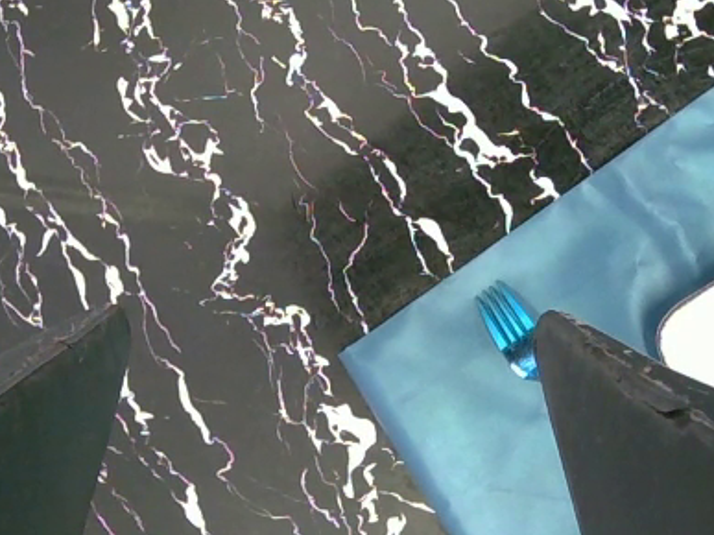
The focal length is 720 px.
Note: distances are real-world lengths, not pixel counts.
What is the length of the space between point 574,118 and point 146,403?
0.330m

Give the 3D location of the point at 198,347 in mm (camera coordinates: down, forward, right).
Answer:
(53, 477, -105)

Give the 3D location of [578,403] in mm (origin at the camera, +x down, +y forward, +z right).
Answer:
(24, 130, 39)

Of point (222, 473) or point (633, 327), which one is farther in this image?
point (222, 473)

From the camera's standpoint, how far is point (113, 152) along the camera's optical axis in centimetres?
49.3

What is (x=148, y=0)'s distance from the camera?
482 mm

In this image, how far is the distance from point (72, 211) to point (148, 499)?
0.207 m

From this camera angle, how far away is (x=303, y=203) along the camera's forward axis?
0.452m

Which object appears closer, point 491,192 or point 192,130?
point 491,192

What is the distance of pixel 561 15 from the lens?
0.403m

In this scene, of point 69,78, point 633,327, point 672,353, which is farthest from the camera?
point 69,78

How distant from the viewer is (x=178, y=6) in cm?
47.6

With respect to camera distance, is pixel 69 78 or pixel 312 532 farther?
pixel 69 78

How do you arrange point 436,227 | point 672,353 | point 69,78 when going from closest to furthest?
point 672,353 → point 436,227 → point 69,78

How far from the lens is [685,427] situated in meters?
0.090

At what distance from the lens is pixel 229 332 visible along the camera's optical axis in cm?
46.9

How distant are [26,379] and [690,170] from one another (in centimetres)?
36.5

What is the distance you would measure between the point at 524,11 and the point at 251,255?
0.729 ft

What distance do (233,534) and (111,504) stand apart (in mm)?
94

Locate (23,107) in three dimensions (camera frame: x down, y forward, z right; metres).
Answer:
(-0.117, 0.515, -0.245)

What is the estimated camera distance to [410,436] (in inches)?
17.10

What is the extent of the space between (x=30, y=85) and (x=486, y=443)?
0.402 meters

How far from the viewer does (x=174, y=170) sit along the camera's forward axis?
47.9cm
